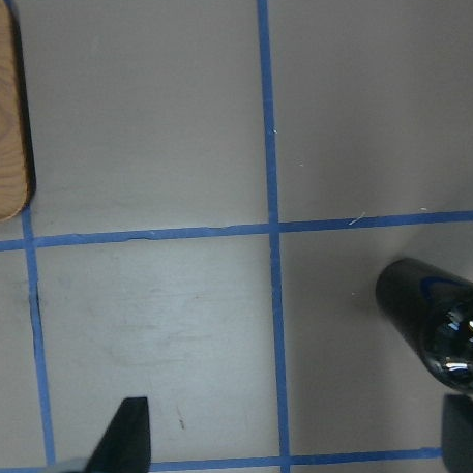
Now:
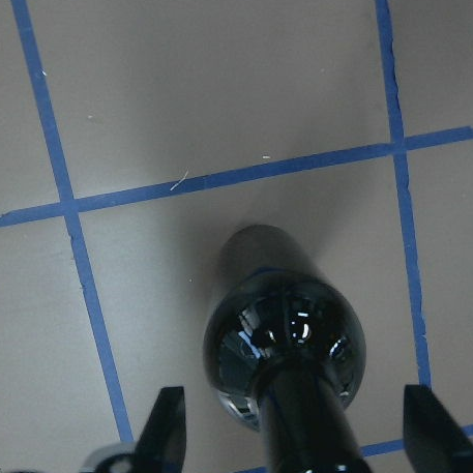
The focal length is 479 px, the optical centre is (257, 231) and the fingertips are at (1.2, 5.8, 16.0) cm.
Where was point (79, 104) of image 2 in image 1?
[295, 156]
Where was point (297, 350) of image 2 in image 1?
out of view
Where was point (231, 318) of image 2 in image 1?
[440, 315]
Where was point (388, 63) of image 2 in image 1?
out of view
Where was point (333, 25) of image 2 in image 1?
out of view
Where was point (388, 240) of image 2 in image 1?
out of view
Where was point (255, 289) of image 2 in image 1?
[452, 298]
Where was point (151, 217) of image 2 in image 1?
[332, 243]
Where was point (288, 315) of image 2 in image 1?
out of view
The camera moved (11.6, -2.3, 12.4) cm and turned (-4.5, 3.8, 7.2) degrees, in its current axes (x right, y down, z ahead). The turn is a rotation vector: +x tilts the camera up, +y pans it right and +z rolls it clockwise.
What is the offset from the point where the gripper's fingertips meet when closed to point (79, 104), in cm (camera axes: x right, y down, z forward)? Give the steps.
In image 1: (295, 156)
Lens distortion: small
Corrected for the turn = (295, 156) rotated by (4.5, -3.8, -7.2) degrees = (251, 115)
Disparity in x = 251 - 79 = 172 px
Pixels from centre = 251 - 257 = -6 px
Depth = (focal length · move right - pixels from centre · move ahead) / disparity = (479 · 11.6 - (-6) · 12.4) / 172 = (5556.4 - (-74.4)) / 172 = 5630.8 / 172 = 32.7 cm
Right of the camera = (x - centre x) · depth / focal length = (79 - 257) · 32.7 / 479 = -12.2 cm
Down from the camera = (y - centre y) · depth / focal length = (104 - 231) · 32.7 / 479 = -8.7 cm
Offset = (right, down, depth) - fingertips = (-12.2, -8.7, 32.7) - (1.2, 5.8, 16.0) = (-13.4, -14.5, 16.7) cm
Would the fingertips close on that exact spot? no
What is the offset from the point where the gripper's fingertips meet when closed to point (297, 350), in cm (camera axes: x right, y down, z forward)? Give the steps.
In image 1: out of view, so can't triangulate
Estimated depth ≈ 18.3 cm
Right of the camera = (x - centre x) · depth / focal length = (297 - 257) · 18.3 / 479 = 1.5 cm
Down from the camera = (y - centre y) · depth / focal length = (350 - 231) · 18.3 / 479 = 4.5 cm
Offset = (right, down, depth) - fingertips = (1.5, 4.5, 18.3) - (1.2, 5.8, 16.0) = (0.3, -1.3, 2.3) cm
Would the fingertips close on that exact spot? no
